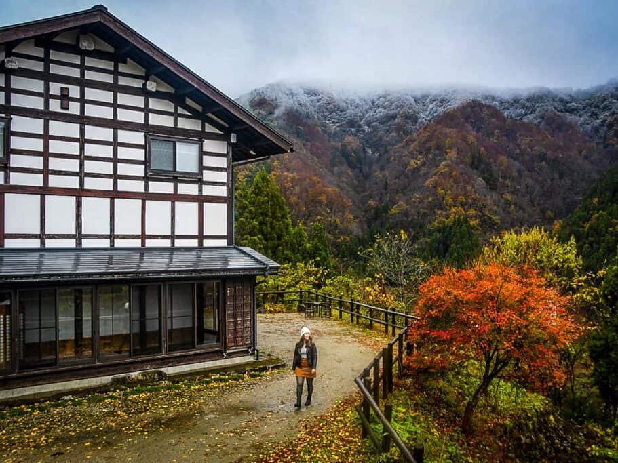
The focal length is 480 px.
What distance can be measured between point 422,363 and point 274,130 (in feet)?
24.7

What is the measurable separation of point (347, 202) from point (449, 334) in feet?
177

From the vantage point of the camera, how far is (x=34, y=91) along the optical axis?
10962 mm

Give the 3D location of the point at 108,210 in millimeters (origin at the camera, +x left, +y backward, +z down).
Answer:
(4998, -11775, -523)

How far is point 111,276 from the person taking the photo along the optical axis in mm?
10398

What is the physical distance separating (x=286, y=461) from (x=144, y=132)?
8.84m

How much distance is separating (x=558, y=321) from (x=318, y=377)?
18.2 ft

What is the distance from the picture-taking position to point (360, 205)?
6956 cm

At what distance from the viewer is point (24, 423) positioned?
8.71m

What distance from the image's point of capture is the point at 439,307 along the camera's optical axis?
988 centimetres

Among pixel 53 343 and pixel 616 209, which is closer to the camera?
pixel 53 343

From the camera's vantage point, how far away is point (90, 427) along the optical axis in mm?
8586

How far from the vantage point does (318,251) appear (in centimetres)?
3163

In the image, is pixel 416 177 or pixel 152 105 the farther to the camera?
pixel 416 177

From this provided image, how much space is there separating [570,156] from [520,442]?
7777 cm

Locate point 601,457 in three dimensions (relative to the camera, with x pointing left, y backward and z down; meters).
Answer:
(-6.45, -10.68, 4.99)

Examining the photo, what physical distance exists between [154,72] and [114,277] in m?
5.52

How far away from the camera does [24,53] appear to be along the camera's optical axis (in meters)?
10.9

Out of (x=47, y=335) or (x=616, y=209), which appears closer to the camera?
(x=47, y=335)

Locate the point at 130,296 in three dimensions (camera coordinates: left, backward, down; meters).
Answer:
(4.20, -11.14, 1.53)

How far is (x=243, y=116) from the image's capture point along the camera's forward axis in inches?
511

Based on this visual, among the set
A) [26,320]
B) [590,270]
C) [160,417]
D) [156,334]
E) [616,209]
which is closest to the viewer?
[160,417]

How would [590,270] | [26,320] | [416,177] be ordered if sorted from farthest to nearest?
[416,177], [590,270], [26,320]
